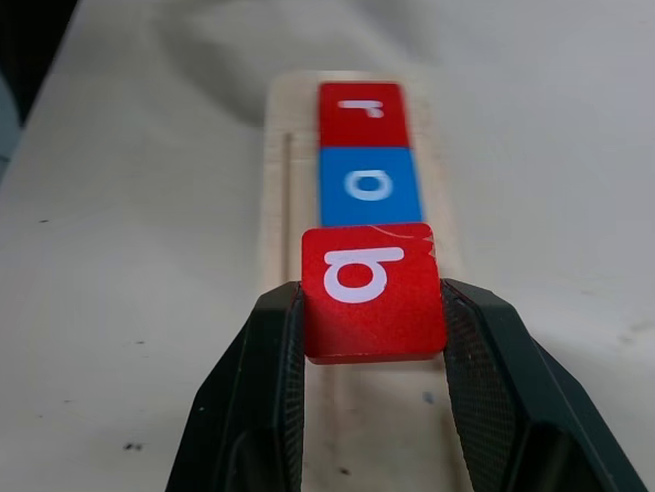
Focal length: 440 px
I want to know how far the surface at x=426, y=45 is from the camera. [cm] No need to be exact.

19

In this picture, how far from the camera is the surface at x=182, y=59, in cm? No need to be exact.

18

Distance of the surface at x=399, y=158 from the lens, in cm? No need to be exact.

14

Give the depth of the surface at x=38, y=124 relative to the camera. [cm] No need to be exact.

17

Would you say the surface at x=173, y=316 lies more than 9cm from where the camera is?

Yes

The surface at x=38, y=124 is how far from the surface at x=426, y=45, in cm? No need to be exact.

16

